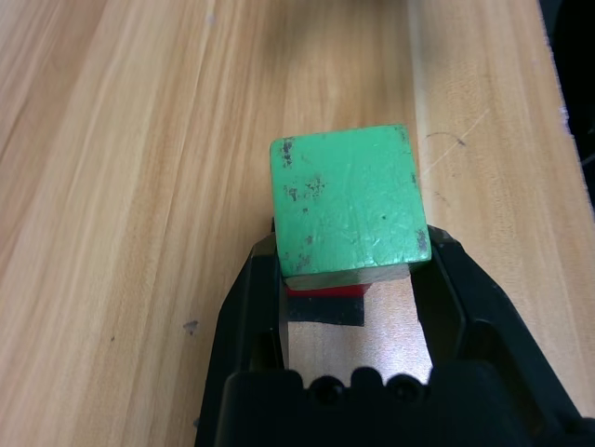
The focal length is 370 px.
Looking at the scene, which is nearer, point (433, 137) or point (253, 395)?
point (253, 395)

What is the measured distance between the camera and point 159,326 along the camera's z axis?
179mm

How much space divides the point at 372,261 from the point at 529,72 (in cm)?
22.1

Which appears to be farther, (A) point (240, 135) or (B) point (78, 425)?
(A) point (240, 135)

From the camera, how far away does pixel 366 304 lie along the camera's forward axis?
0.183 metres

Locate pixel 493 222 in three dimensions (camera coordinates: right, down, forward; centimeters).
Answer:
(10.9, -0.2, 20.4)

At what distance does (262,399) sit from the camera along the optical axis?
0.202 feet

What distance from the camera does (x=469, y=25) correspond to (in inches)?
10.05

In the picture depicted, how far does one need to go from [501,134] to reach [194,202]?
18.8 cm

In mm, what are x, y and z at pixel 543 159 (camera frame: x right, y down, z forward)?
(148, -40, 219)

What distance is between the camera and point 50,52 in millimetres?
235

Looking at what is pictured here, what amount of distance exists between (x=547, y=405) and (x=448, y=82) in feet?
0.717

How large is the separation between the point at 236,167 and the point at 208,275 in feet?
0.211

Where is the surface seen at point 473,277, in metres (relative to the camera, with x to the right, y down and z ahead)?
(0.046, 0.014, 0.096)

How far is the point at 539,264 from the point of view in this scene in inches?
7.68

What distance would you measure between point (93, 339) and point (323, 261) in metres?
0.134

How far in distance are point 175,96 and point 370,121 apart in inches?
4.83

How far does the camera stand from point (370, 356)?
17.3 centimetres

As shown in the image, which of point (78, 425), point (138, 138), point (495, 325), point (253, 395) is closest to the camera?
point (253, 395)

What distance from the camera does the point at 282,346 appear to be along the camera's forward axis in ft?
0.299

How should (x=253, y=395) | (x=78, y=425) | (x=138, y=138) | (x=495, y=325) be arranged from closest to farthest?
(x=253, y=395), (x=495, y=325), (x=78, y=425), (x=138, y=138)

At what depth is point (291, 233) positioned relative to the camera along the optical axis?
110 mm

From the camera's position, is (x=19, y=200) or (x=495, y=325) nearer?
(x=495, y=325)
